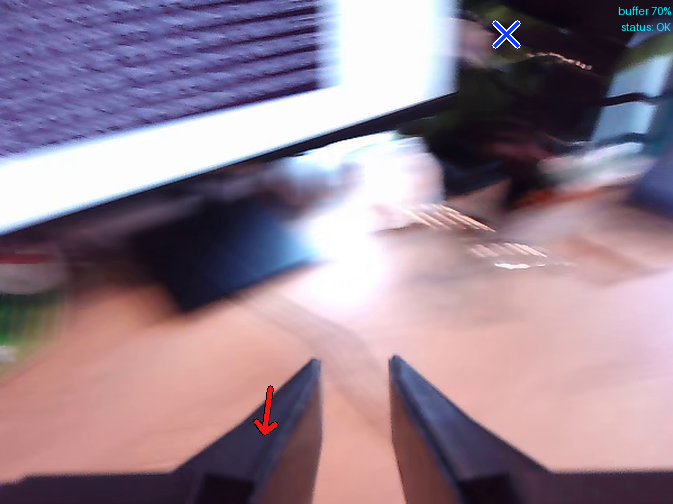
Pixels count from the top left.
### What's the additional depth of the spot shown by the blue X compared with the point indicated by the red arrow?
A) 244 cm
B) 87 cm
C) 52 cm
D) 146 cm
C

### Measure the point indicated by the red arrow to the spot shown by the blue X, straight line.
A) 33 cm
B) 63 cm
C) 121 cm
B

